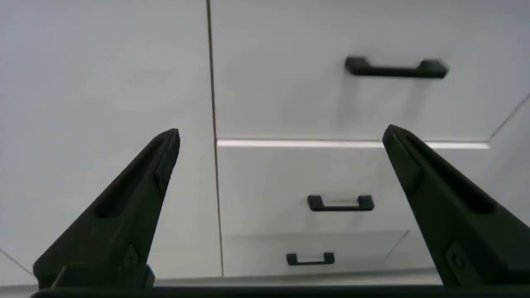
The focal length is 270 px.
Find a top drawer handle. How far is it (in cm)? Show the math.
Location: (396, 71)
Edges: (344, 65), (448, 69)
Span in pixels = sqrt((448 - 344)**2 + (69 - 65)**2) = 104 px
Actual span ~ 11.6 cm
Depth = focal length * actual span / span in pixels = 270 * 11.6 / 104 = 30.1 cm
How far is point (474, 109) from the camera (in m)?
0.349
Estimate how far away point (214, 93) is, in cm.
29.8
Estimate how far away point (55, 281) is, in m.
0.060
